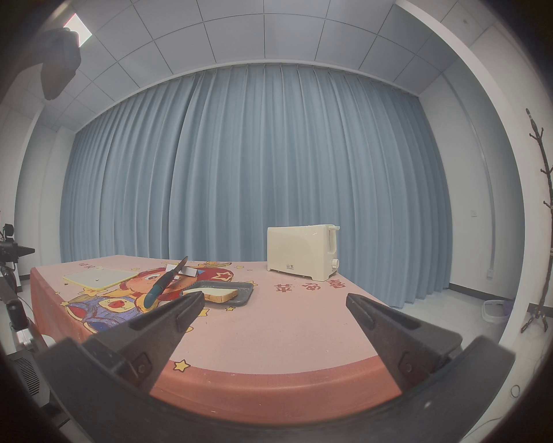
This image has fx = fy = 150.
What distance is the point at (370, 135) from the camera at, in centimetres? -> The camera is 120.4 cm from the point at (370, 135).
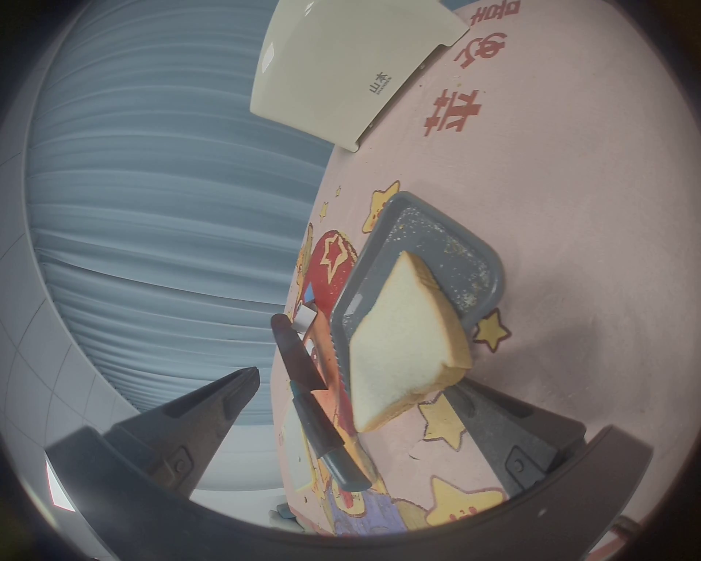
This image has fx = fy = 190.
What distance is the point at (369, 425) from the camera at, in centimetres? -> The camera is 9.9 cm from the point at (369, 425).
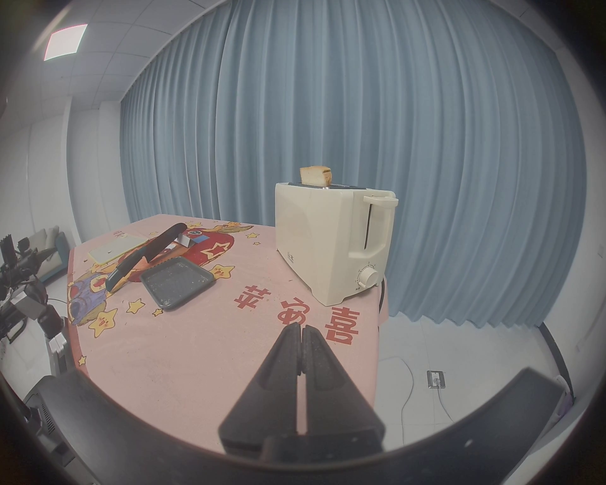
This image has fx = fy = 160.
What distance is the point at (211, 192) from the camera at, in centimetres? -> The camera is 120.3 cm from the point at (211, 192).
